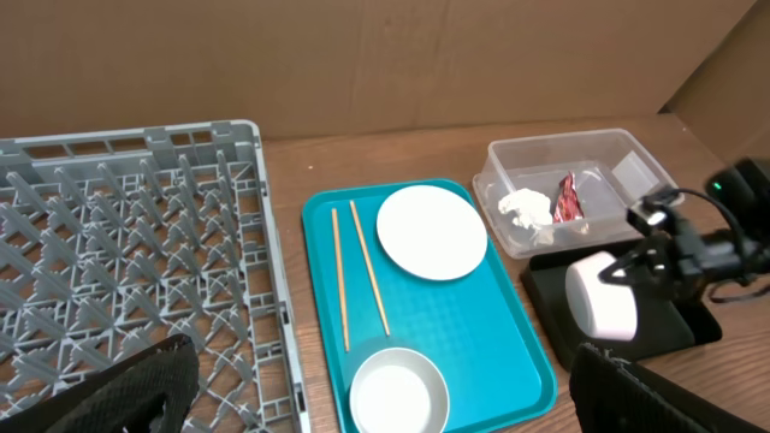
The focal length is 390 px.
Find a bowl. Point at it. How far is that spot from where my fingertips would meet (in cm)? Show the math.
Where the fingertips would meet: at (381, 355), depth ≈ 9.5 cm
Bowl: at (400, 392), depth ≈ 50.4 cm
Ahead = object depth - fingertip depth = 50.4 - 9.5 = 40.9 cm
Right of the fingertips ≈ 1.9 cm
Down from the fingertips ≈ 19.4 cm
Distance = √(ahead² + right² + down²) = √(40.9² + 1.9² + 19.4²) = 45.3 cm
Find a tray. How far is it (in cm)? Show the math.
Location: (458, 319)
Edges: (321, 326), (514, 292)
Size in the image = √((514 - 321)² + (326 - 292)²) = 196 px
Real size ≈ 30.1 cm
Distance from the camera = focal length × real size / size in the image = 390 × 30.1 / 196 = 59.9 cm
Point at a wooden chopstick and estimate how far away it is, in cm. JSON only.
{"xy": [369, 268], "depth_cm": 61.1}
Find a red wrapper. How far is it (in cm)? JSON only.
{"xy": [566, 206], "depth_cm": 70.9}
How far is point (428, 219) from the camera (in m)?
0.681
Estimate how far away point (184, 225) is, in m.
0.577
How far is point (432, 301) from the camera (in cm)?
59.5
